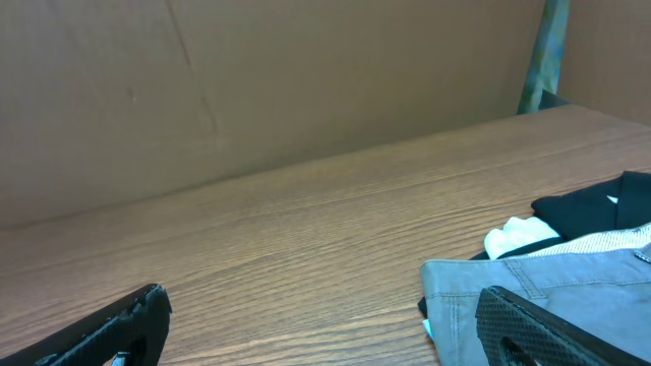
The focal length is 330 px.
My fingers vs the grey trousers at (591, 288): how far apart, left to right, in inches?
Something like 8.1 in right.
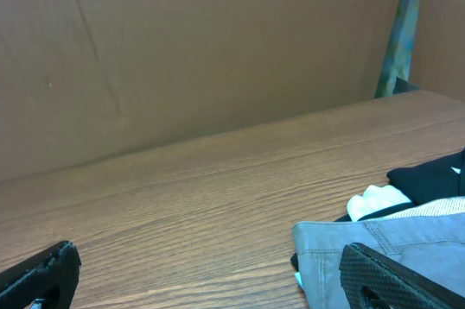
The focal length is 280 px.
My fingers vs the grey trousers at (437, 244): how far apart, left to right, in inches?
Something like 8.1 in right.
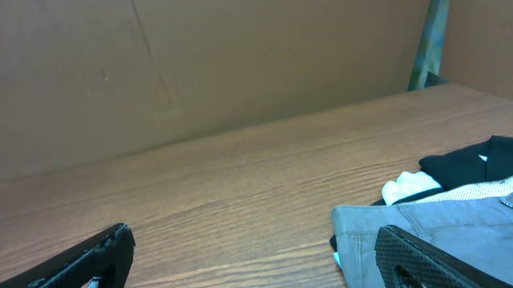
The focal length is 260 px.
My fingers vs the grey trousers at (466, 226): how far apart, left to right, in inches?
Something like 8.1 in right.
